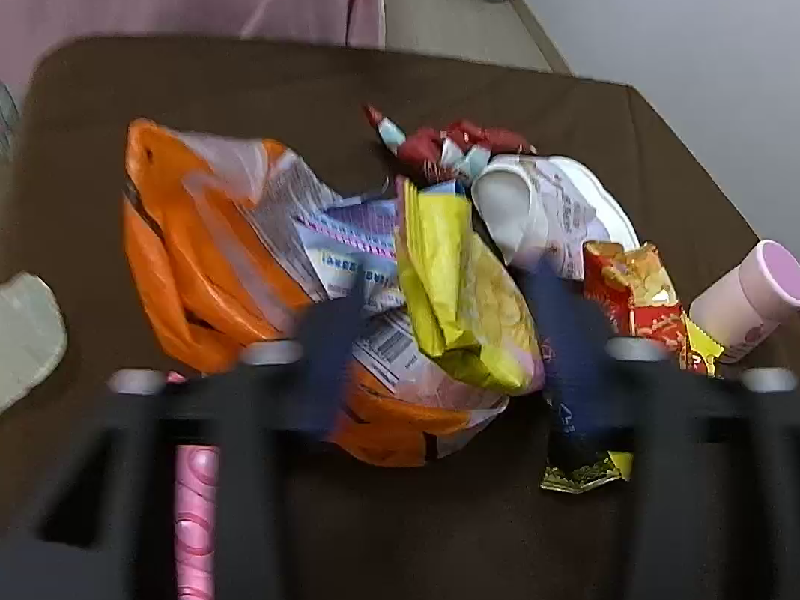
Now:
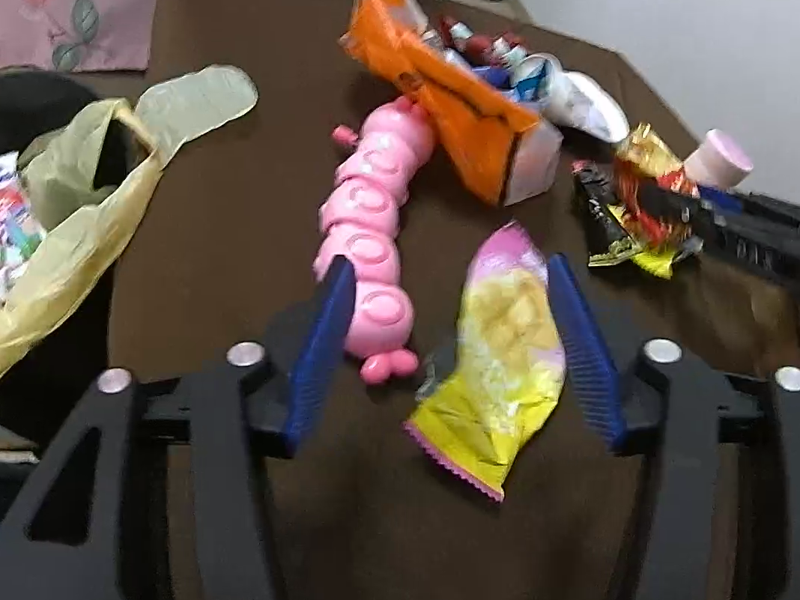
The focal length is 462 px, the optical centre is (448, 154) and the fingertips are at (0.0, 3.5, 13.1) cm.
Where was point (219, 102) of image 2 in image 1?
[24, 350]
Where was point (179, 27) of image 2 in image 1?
[21, 178]
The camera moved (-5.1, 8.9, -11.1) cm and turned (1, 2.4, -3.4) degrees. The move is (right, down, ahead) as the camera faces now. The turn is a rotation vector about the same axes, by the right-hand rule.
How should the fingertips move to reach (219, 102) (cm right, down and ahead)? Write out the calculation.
Match in image 1: (24, 350)
Lens distortion: too large to triangulate
Depth ≈ 20.8 cm
Right of the camera ≈ -11.3 cm
Down from the camera ≈ -2.6 cm
Offset = (right, down, depth) - fingertips = (-11.3, -2.6, 20.8) - (0.0, 3.5, 13.1) = (-11.3, -6.1, 7.7) cm
Between the fingers? no
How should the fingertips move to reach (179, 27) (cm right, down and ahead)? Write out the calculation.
Match in image 1: (21, 178)
Lens distortion: too large to triangulate
Depth ≈ 25.9 cm
Right of the camera ≈ -17.8 cm
Down from the camera ≈ -8.4 cm
Offset = (right, down, depth) - fingertips = (-17.8, -8.4, 25.9) - (0.0, 3.5, 13.1) = (-17.8, -11.9, 12.8) cm
Between the fingers? no
